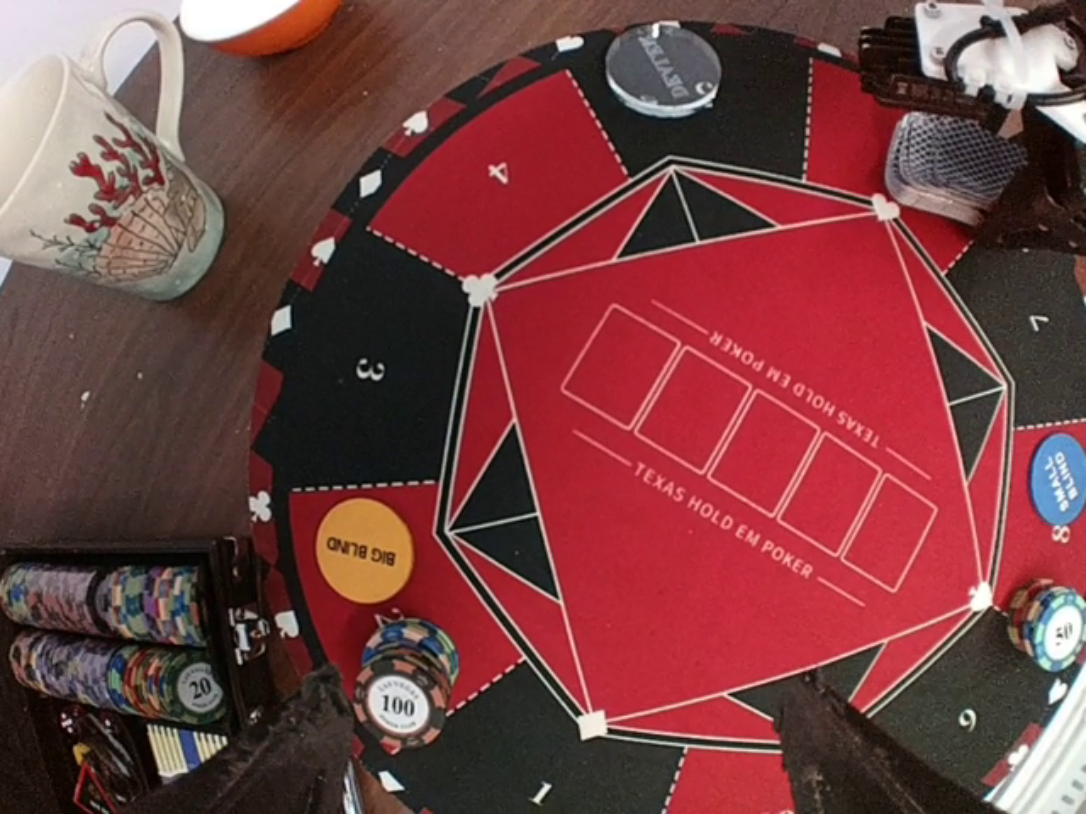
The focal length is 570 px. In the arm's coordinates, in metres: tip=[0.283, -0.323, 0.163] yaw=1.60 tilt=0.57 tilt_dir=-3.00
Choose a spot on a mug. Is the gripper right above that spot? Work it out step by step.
Mug: pixel (102, 187)
Going straight down, the gripper lands at: (594, 589)
Offset right in the image ≈ -0.200 m
Offset up in the image ≈ 0.163 m
Image right, in the arm's axes = (cos(yaw), sin(yaw)) = (cos(1.60), sin(1.60)) = (-0.029, 1.000)
Image up, in the arm's axes = (-sin(yaw), cos(yaw)) = (-1.000, -0.029)
Move = offset right · image right + offset up · image up = -0.200 · (-0.029, 1.000) + 0.163 · (-1.000, -0.029) = (-0.157, -0.205) m
Target = tip + move = (0.283, -0.323) + (-0.157, -0.205) = (0.126, -0.528) m
Length of the move = √((-0.157)² + (-0.205)²) = 0.258 m
Lined up (within 0.02 m)? 0.258 ≥ 0.02, so no
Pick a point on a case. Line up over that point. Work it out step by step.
Case: pixel (136, 551)
Going straight down, the gripper lands at: (594, 589)
Offset right in the image ≈ -0.227 m
Offset up in the image ≈ 0.007 m
Image right, in the arm's axes = (cos(yaw), sin(yaw)) = (cos(1.60), sin(1.60)) = (-0.029, 1.000)
Image up, in the arm's axes = (-sin(yaw), cos(yaw)) = (-1.000, -0.029)
Move = offset right · image right + offset up · image up = -0.227 · (-0.029, 1.000) + 0.007 · (-1.000, -0.029) = (0.000, -0.227) m
Target = tip + move = (0.283, -0.323) + (0.000, -0.227) = (0.283, -0.550) m
Length of the move = √(0.000² + (-0.227)²) = 0.227 m
Lined up already (within 0.02 m)? 0.227 ≥ 0.02, so no
